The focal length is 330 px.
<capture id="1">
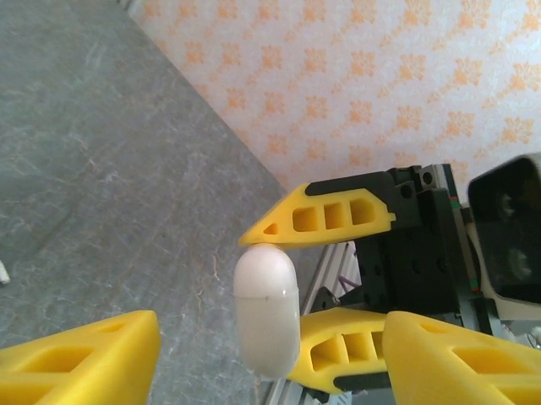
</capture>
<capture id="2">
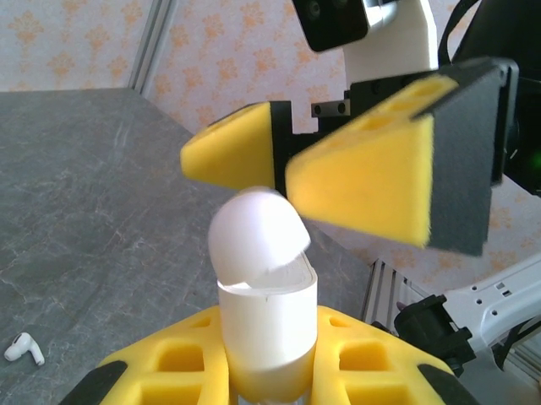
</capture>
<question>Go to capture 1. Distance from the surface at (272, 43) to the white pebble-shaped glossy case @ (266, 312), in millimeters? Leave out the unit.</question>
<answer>696</answer>
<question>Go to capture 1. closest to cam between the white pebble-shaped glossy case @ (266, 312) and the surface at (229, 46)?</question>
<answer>white pebble-shaped glossy case @ (266, 312)</answer>
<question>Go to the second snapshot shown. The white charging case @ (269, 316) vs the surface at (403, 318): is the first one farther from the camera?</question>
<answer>No.</answer>
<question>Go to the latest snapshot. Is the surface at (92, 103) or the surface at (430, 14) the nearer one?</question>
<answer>surface at (430, 14)</answer>
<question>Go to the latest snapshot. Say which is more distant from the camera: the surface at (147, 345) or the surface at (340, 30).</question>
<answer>surface at (340, 30)</answer>
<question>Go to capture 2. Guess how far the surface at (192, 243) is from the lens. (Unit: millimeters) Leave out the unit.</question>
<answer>502</answer>
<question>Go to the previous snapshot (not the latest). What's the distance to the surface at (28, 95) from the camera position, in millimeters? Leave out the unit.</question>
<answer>417</answer>
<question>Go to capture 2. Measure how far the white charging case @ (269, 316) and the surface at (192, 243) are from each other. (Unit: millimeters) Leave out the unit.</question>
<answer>457</answer>
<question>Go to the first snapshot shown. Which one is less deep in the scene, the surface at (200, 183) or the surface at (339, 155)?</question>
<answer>surface at (200, 183)</answer>
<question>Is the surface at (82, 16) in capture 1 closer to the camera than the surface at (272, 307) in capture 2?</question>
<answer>No.</answer>
